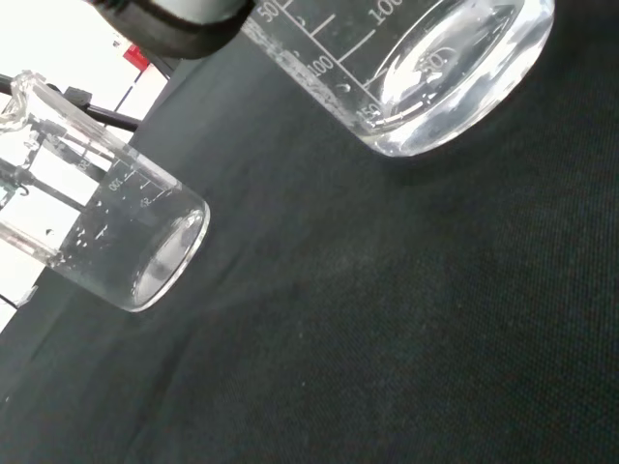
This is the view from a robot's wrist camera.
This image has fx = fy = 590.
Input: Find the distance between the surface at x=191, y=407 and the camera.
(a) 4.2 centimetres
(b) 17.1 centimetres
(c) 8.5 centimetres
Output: b
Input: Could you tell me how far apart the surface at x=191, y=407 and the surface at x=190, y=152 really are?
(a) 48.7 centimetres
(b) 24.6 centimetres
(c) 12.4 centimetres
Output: b
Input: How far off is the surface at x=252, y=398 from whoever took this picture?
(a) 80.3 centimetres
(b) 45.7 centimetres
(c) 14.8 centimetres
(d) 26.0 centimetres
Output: c
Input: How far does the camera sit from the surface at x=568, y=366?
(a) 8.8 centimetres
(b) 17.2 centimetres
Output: a
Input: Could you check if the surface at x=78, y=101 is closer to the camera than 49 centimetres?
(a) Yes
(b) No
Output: b
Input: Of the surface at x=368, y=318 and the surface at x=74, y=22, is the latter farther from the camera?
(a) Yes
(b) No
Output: a
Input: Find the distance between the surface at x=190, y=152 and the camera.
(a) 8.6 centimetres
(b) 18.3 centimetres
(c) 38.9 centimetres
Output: c
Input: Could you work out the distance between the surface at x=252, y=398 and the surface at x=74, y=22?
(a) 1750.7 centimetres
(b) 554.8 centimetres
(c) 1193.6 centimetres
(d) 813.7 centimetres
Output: b
